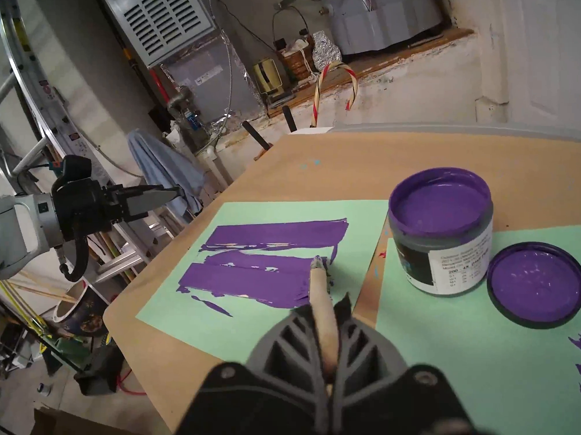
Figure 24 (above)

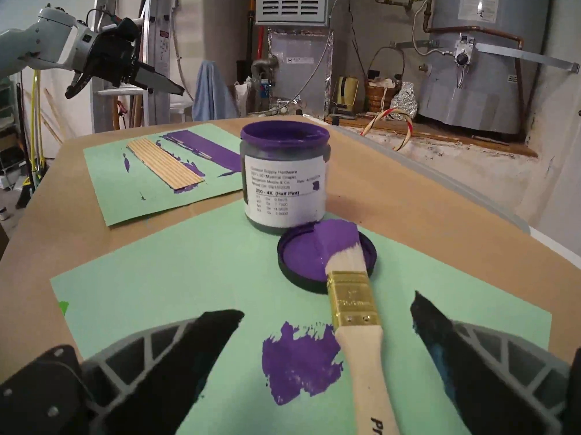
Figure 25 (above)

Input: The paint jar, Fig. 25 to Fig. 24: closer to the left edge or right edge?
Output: right edge
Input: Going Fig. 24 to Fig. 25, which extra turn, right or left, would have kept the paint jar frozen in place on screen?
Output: left
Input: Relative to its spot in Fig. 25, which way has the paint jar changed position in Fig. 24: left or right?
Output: right
